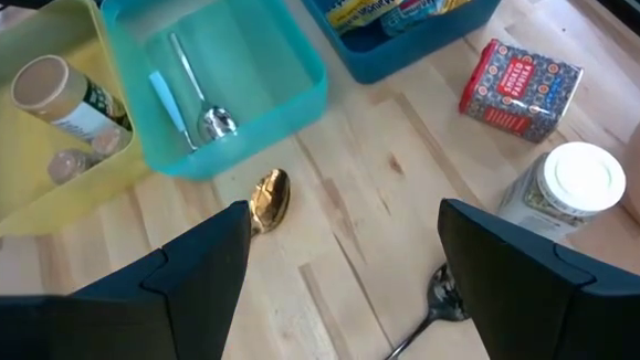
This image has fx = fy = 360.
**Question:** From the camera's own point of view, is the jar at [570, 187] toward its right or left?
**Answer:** Right.

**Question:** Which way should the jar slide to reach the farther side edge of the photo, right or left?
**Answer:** Left.

